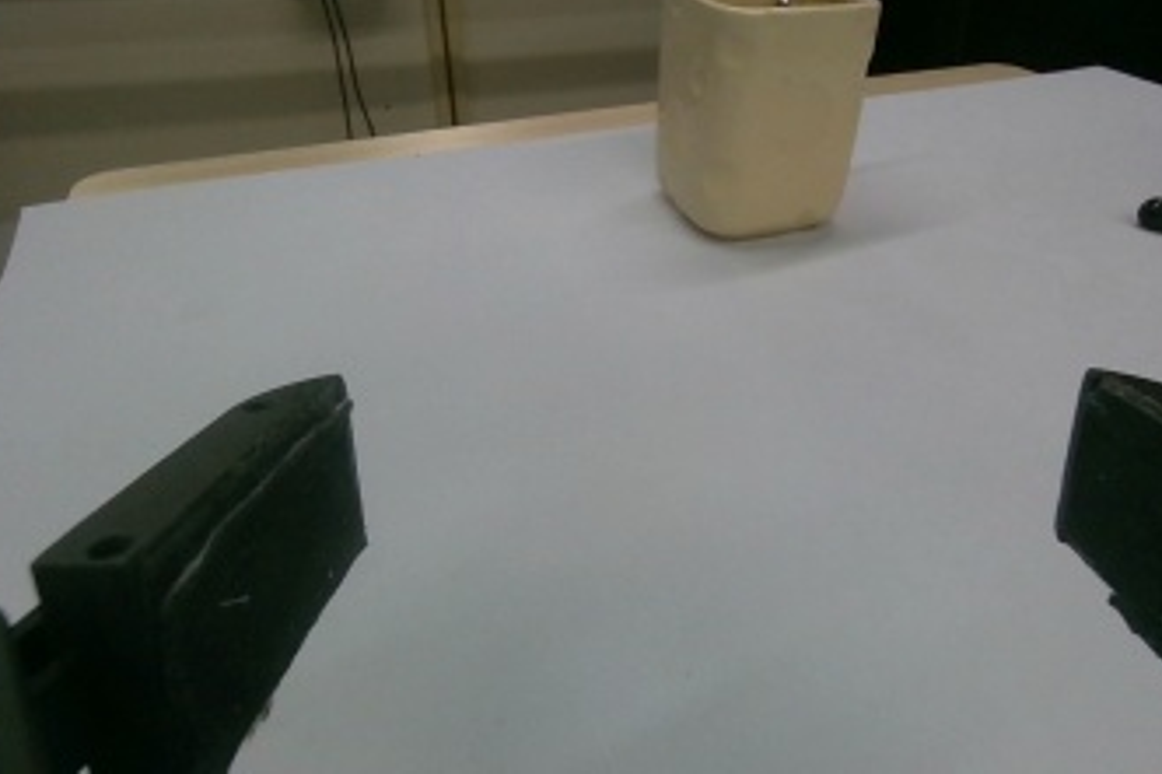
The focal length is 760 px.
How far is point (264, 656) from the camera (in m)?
0.072
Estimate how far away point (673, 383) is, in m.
0.284
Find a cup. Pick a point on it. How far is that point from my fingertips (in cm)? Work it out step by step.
Where the fingertips would meet: at (699, 404), depth ≈ 11.4 cm
Cup: at (764, 61), depth ≈ 31.9 cm
Ahead = object depth − fingertip depth = 31.9 − 11.4 = 20.5 cm
Right of the fingertips ≈ 4.5 cm
Down from the fingertips ≈ -13.1 cm
Distance = √(ahead² + right² + down²) = √(20.5² + 4.5² + (-13.1)²) = 24.7 cm
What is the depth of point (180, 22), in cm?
125.0
